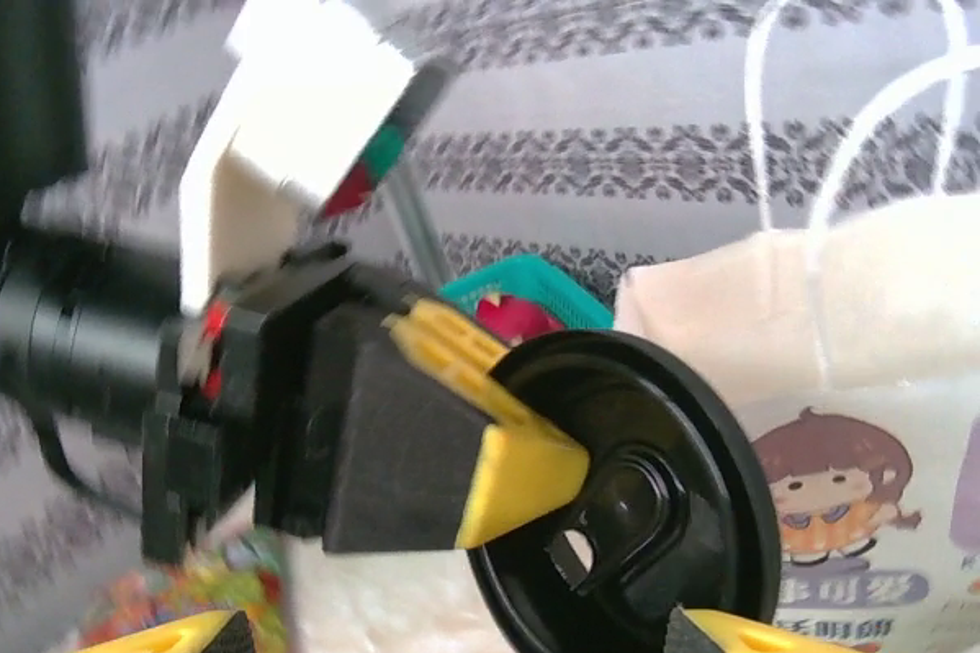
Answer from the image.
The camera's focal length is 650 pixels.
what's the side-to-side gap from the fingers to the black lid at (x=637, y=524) 5 cm to the right.
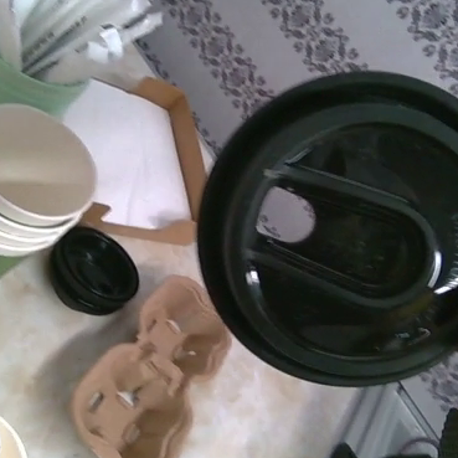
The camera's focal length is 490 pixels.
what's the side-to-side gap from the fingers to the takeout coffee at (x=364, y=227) 4 cm to the right.
